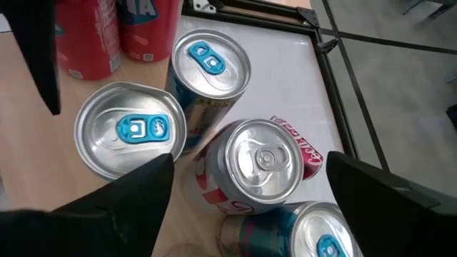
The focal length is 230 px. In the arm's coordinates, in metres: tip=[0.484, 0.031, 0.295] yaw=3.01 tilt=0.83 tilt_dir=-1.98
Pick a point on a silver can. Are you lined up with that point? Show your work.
Silver can: at (243, 175)
Going straight down, the gripper lands at: (232, 179)
Error right in the picture ≈ 0.008 m
Error up in the picture ≈ 0.002 m
Picture right, in the arm's axes = (cos(yaw), sin(yaw)) = (cos(3.01), sin(3.01)) = (-0.991, 0.131)
Picture up, in the arm's axes = (-sin(yaw), cos(yaw)) = (-0.131, -0.991)
Move = error right · picture right + error up · picture up = 0.008 · (-0.991, 0.131) + 0.002 · (-0.131, -0.991) = (-0.008, -0.001) m
Target = tip + move = (0.484, 0.031) + (-0.008, -0.001) = (0.476, 0.030) m
Length of the move = √((-0.008)² + (-0.001)²) = 0.008 m
Lined up (within 0.02 m)? 0.008 < 0.02, so yes
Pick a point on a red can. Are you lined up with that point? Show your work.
Red can: at (88, 43)
Going straight down, the gripper lands at: (232, 179)
Error right in the picture ≈ -0.111 m
Error up in the picture ≈ 0.117 m
Picture right, in the arm's axes = (cos(yaw), sin(yaw)) = (cos(3.01), sin(3.01)) = (-0.991, 0.131)
Picture up, in the arm's axes = (-sin(yaw), cos(yaw)) = (-0.131, -0.991)
Move = error right · picture right + error up · picture up = -0.111 · (-0.991, 0.131) + 0.117 · (-0.131, -0.991) = (0.095, -0.130) m
Target = tip + move = (0.484, 0.031) + (0.095, -0.130) = (0.579, -0.099) m
Length of the move = √(0.095² + (-0.130)²) = 0.161 m
Lined up (within 0.02 m)? 0.161 ≥ 0.02, so no
